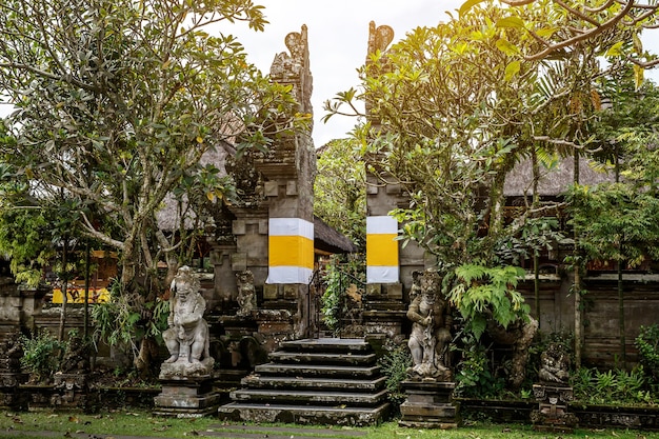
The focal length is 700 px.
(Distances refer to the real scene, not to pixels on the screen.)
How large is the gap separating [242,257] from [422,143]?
3666mm

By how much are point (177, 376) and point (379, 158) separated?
4.42m

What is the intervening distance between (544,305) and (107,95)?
6852mm

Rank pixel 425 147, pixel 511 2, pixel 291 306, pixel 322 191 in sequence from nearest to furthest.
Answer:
pixel 511 2, pixel 425 147, pixel 291 306, pixel 322 191

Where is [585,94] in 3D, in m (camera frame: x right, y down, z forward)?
(3.23, -1.58, 8.83)

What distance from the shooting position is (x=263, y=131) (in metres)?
10.9

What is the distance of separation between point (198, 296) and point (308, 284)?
2390 millimetres

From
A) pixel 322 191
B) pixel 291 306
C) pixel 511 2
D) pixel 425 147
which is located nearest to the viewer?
pixel 511 2

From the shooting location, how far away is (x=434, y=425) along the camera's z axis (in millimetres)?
8219

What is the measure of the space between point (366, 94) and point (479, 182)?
2189 mm

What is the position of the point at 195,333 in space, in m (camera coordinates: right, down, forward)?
(-1.81, 1.53, 9.45)

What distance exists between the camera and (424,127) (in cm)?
973

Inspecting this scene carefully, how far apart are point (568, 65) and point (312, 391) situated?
207 inches

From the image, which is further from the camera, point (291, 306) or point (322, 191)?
point (322, 191)

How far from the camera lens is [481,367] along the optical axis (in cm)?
910

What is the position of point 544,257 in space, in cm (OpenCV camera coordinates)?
(400, 70, 1303)

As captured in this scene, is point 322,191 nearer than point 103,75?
No

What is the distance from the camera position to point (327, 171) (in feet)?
73.6

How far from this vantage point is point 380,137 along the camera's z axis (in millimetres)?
8906

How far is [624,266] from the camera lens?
37.2 ft

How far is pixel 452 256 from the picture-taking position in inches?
365

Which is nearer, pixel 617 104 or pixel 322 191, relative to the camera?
pixel 617 104

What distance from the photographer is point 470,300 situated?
27.6 feet
